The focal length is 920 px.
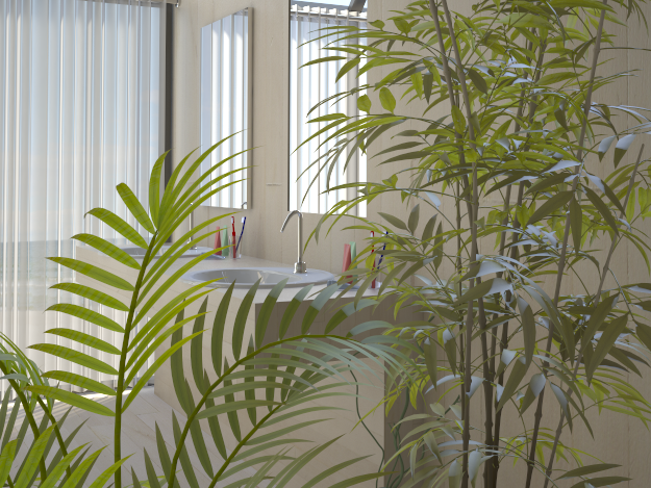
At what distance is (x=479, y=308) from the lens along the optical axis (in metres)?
1.51

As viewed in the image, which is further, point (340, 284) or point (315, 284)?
point (315, 284)

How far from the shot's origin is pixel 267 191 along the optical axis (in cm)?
382

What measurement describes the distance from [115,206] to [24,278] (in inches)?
21.8

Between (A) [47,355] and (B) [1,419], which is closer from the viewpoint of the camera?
(B) [1,419]

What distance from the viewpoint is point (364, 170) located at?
306 cm

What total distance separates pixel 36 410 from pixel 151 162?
1.34 metres

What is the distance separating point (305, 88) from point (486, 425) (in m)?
2.15

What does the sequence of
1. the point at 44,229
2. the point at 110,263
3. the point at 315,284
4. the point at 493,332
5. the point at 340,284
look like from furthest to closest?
the point at 44,229 > the point at 110,263 > the point at 315,284 > the point at 493,332 > the point at 340,284

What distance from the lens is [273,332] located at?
2.54 metres

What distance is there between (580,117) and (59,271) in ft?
12.7

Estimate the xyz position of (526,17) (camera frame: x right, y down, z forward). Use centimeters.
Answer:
(29, -32, 128)

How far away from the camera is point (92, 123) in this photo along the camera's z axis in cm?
479

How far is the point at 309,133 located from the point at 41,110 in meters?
1.82

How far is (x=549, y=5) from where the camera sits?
1.13 meters

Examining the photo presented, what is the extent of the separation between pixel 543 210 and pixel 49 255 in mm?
3903

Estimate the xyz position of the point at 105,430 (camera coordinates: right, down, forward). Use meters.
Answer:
(-0.96, 0.81, 4.22)

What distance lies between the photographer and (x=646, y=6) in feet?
6.19

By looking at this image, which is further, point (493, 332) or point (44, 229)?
point (44, 229)

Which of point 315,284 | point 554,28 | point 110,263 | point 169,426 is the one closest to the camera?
point 554,28

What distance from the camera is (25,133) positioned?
4.61m

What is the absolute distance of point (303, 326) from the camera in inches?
52.3

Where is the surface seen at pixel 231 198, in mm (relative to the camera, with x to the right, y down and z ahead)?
(-416, -206, 4134)
